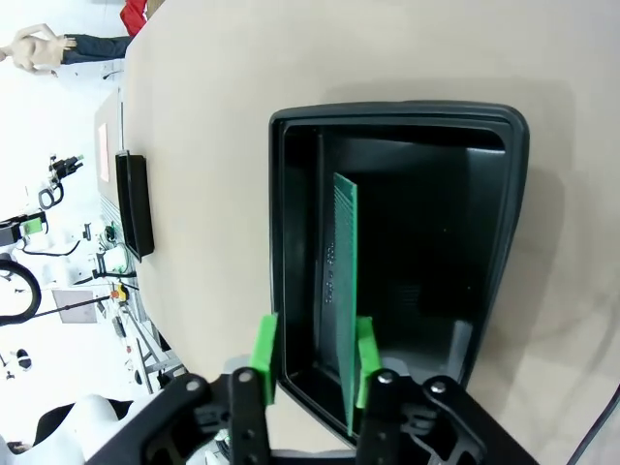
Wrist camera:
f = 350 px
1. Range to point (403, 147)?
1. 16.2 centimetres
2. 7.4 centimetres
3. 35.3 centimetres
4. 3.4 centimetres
1.
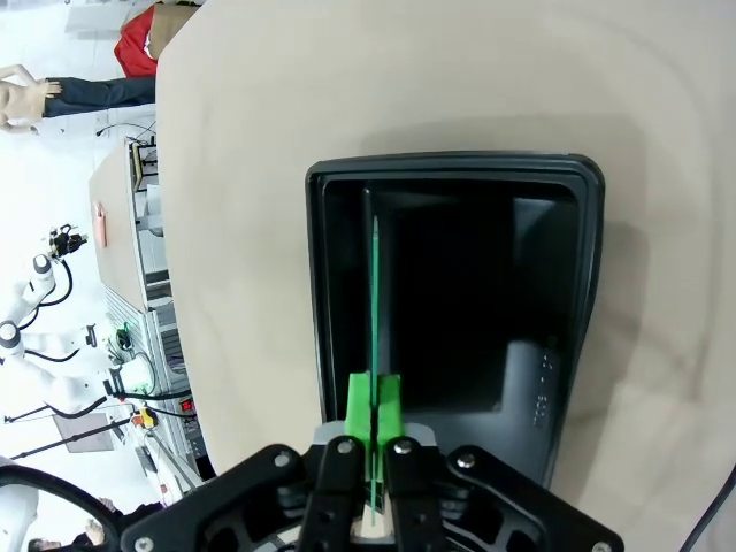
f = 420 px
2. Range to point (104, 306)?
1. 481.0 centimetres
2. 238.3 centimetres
2.
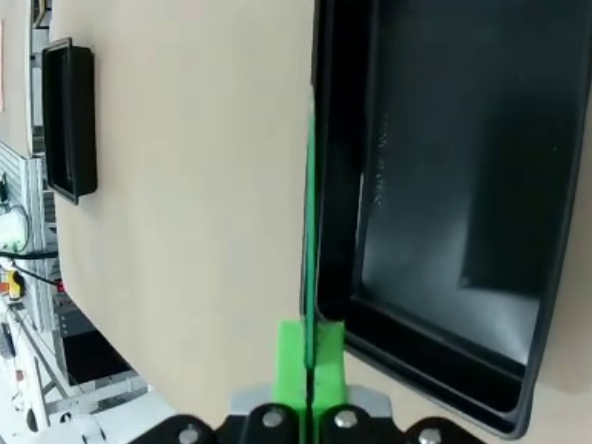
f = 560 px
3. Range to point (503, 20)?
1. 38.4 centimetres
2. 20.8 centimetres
2.
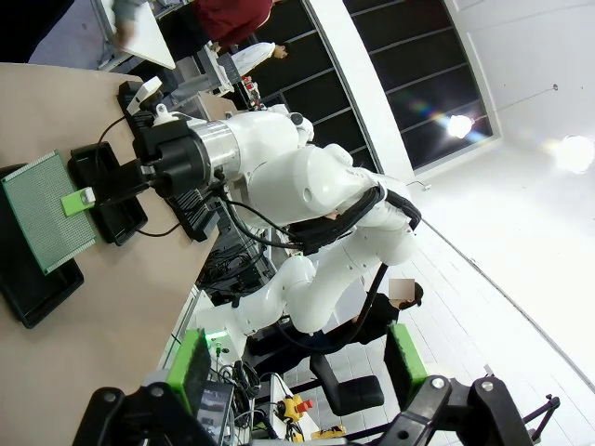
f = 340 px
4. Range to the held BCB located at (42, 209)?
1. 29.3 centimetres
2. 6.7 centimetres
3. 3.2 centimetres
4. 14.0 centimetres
1.
